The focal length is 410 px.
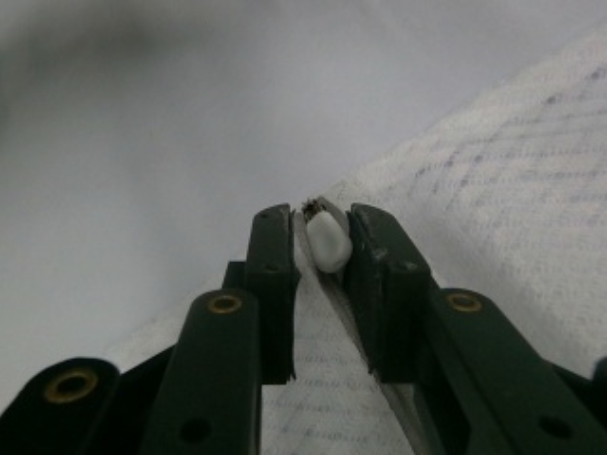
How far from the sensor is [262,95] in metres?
0.15

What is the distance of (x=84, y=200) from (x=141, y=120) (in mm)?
40

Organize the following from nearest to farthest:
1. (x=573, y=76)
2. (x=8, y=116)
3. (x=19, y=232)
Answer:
1. (x=573, y=76)
2. (x=19, y=232)
3. (x=8, y=116)

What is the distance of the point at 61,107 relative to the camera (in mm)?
188

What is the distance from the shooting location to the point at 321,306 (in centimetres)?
10.1

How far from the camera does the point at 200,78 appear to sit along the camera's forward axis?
16.4 cm

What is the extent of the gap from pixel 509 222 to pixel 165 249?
4.22 inches

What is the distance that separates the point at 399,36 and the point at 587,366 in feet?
0.37

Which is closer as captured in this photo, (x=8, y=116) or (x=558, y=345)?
(x=558, y=345)

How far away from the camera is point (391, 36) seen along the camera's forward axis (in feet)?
0.47

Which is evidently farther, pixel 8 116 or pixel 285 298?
pixel 8 116

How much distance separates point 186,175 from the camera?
0.15 meters

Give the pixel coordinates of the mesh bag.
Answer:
(558,190)

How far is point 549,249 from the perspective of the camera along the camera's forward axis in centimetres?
10.2

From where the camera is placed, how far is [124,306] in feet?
0.46

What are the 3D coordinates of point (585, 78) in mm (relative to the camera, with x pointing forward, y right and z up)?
(114, 77, 41)

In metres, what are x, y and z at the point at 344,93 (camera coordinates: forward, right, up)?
(0.140, 0.014, 0.045)

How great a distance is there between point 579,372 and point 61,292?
0.537 feet
